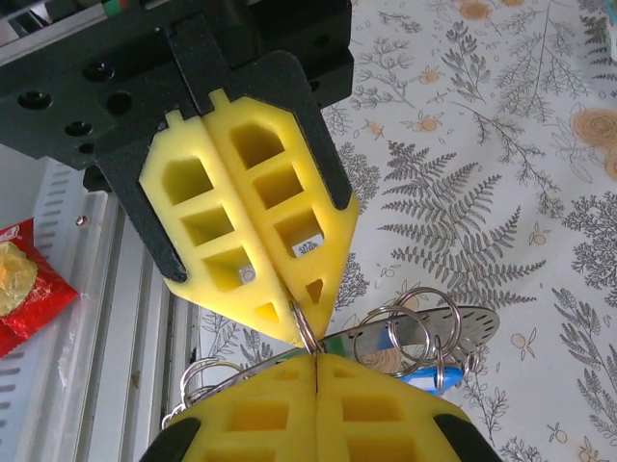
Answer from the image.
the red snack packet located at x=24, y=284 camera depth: 26.1 cm
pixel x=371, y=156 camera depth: 30.8 cm
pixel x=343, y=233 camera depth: 9.4 cm
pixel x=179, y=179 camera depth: 9.3 cm
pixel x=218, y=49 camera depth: 8.6 cm
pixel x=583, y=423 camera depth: 20.3 cm
